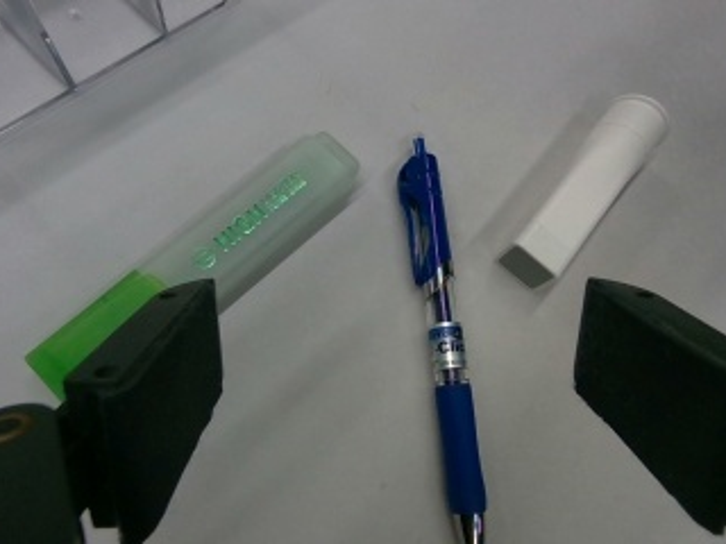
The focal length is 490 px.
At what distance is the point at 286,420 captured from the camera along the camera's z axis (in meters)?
0.156

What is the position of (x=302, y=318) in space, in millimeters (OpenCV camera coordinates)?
(-20, 16, 167)

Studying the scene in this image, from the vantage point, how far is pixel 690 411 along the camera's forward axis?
0.238ft

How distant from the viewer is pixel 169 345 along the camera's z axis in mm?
77

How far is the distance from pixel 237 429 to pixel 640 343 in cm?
11.7

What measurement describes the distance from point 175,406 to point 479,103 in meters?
0.182

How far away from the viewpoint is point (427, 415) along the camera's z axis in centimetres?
16.3

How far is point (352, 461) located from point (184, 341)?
0.091 metres

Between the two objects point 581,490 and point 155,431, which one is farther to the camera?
point 581,490

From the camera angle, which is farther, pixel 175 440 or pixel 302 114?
pixel 302 114

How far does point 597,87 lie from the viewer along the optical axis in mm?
227

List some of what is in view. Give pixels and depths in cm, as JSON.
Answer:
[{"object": "green highlighter", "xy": [209, 255], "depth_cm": 15.5}, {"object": "blue pen", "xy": [441, 329], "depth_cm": 16.5}]

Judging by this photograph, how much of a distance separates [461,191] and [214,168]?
0.095 metres

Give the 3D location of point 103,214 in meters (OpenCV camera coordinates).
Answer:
(-0.089, -0.020, 0.168)

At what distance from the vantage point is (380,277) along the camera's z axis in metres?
0.177

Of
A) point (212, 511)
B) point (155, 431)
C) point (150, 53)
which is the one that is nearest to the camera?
point (155, 431)

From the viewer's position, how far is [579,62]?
23.0cm

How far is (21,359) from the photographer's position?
0.148m
